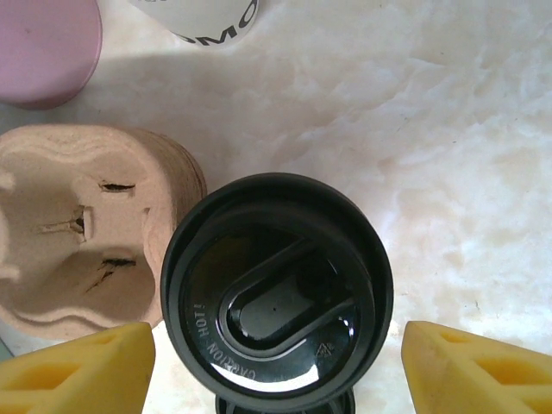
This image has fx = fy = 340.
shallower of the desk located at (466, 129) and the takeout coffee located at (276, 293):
takeout coffee
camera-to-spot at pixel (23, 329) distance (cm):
17.1
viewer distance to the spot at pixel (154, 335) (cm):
25.2
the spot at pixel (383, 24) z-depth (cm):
21.2
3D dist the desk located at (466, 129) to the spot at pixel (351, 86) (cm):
7.8
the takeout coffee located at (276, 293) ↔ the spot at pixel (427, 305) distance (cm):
16.0
